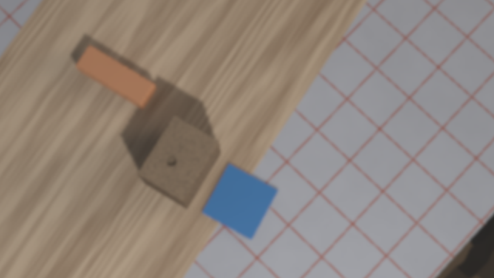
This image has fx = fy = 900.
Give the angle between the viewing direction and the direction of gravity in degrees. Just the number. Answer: 10
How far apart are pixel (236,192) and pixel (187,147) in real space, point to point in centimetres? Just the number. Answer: 8.1
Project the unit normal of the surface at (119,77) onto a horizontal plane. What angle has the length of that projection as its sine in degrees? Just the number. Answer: 0
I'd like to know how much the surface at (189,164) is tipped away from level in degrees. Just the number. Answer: 0
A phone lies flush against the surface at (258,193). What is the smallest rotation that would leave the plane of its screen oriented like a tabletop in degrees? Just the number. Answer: 0
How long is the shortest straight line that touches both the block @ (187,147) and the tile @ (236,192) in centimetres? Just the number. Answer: 1.2
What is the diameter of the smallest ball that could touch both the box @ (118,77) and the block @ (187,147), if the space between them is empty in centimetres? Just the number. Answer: 3.9
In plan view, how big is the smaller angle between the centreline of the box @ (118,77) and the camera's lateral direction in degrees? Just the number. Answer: 32
